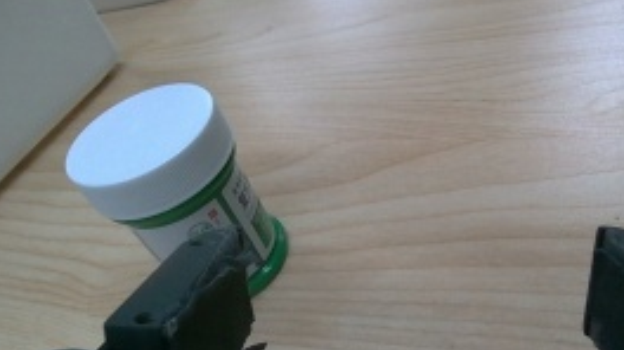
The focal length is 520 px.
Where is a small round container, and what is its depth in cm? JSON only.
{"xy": [154, 169], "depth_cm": 11.6}
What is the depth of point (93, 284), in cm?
17.4
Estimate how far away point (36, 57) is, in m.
0.24
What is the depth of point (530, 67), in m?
0.20
